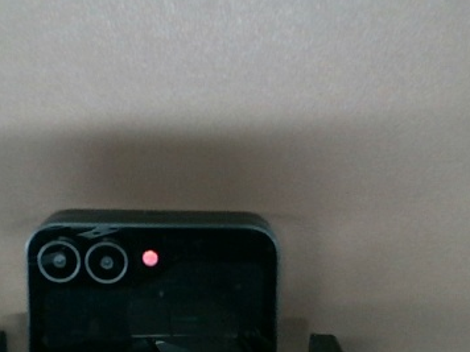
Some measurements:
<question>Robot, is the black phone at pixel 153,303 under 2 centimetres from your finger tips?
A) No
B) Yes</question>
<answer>A) No</answer>
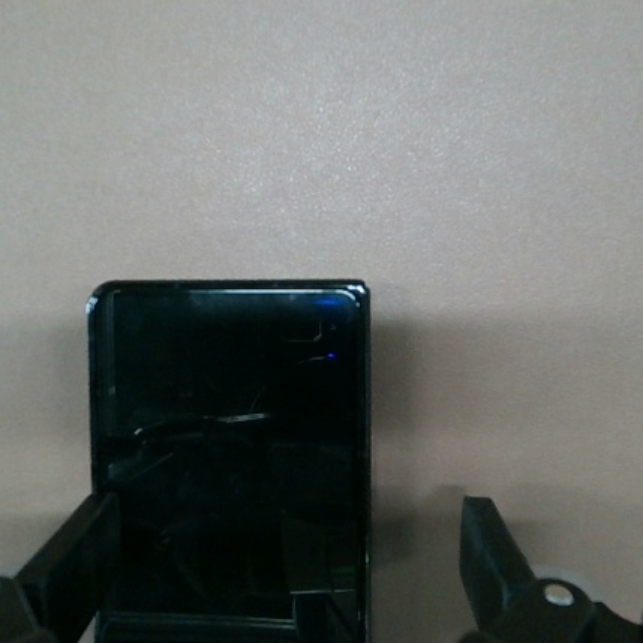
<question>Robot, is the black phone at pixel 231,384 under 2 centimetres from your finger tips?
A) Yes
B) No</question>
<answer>B) No</answer>
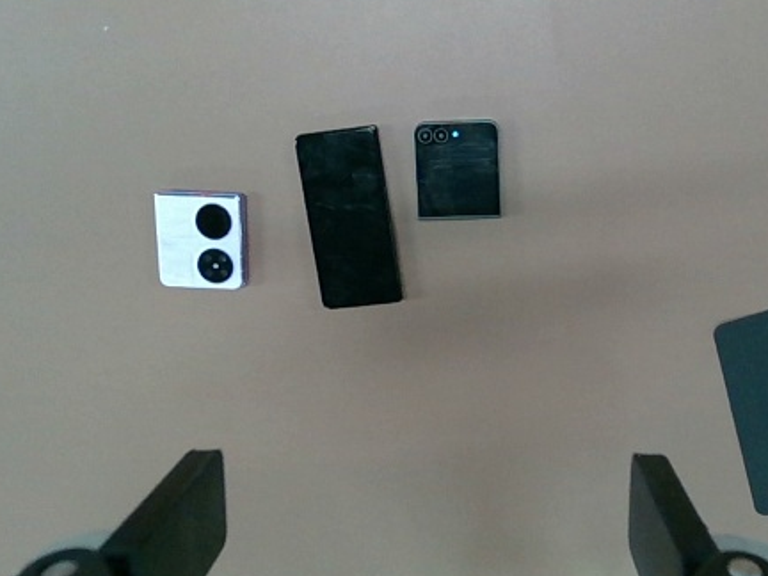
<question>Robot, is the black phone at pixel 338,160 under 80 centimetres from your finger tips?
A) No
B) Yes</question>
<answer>B) Yes</answer>
